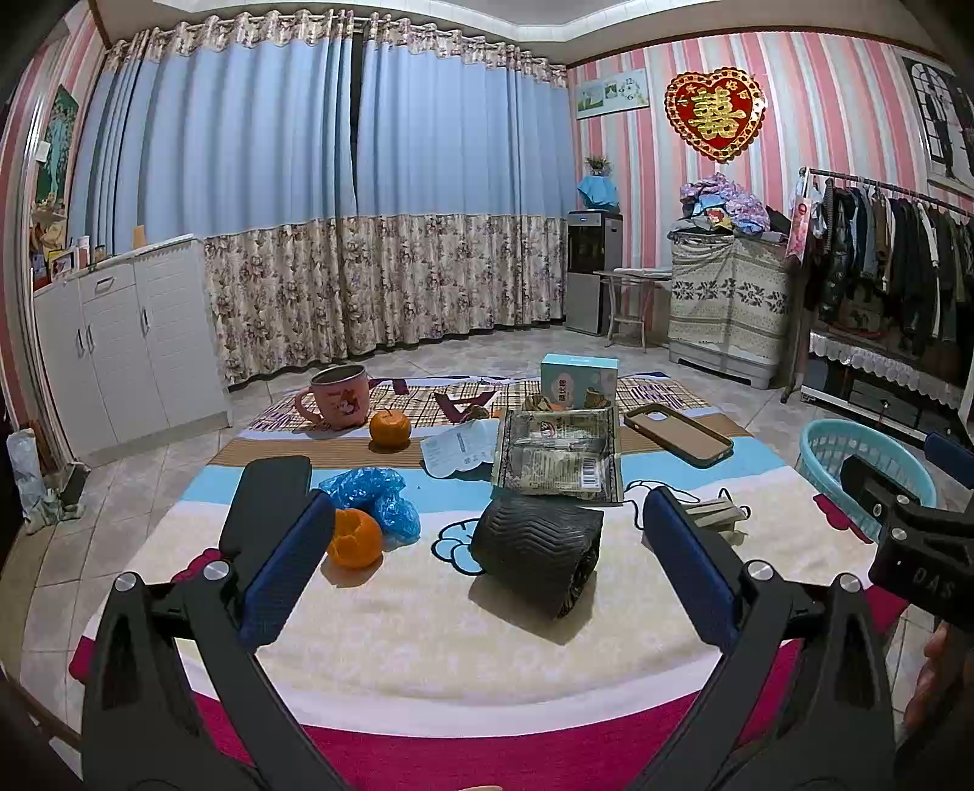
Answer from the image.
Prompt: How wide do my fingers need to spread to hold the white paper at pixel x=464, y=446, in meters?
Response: About 0.051 meters

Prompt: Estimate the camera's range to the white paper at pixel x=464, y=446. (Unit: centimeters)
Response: About 38.8 centimeters

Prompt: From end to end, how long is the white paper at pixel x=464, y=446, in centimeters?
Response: About 8.0 centimeters

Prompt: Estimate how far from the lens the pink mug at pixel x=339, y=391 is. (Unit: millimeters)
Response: About 451 millimeters

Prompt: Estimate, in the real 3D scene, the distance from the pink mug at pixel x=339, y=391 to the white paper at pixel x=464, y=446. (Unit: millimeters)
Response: About 183 millimeters

